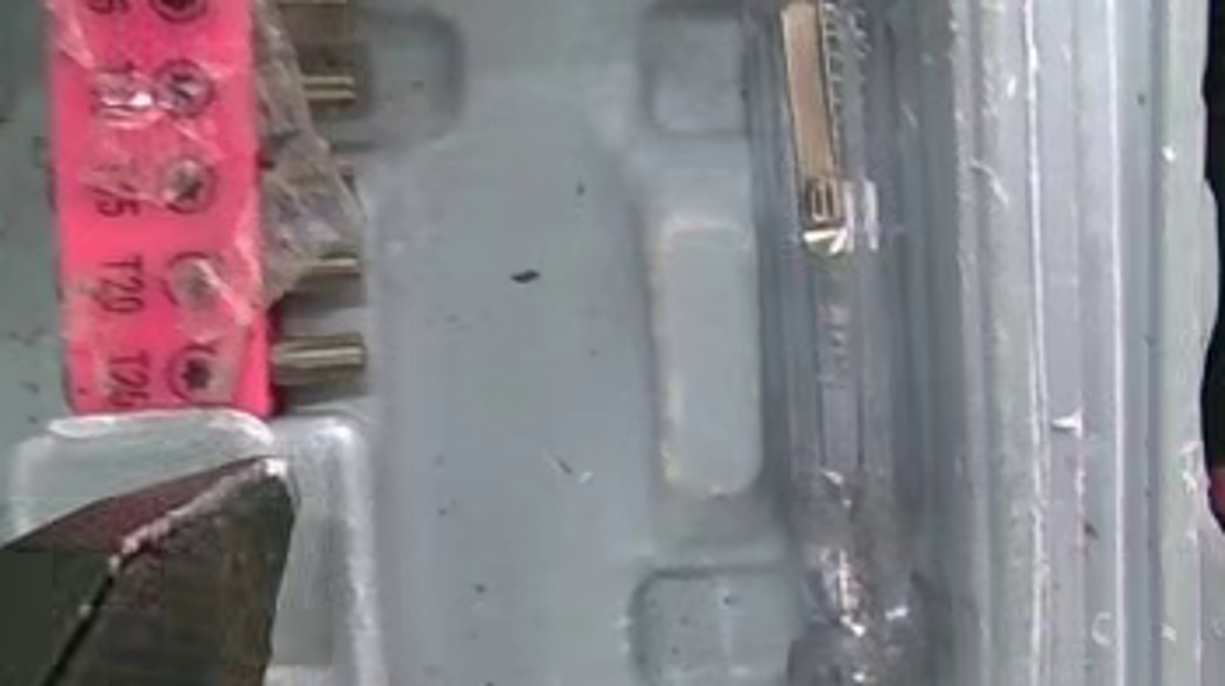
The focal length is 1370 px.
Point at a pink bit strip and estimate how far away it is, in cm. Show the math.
Pixel: (176, 110)
Edge pixels: (50, 135), (256, 124)
Size in the image = √((256 − 50)² + (135 − 124)²) = 206 px
Real size ≈ 1.7 cm
Distance = focal length × real size / size in the image = 1370 × 1.7 / 206 = 11.3 cm
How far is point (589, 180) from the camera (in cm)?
12.5
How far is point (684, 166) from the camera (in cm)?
12.3
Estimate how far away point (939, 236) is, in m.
0.119
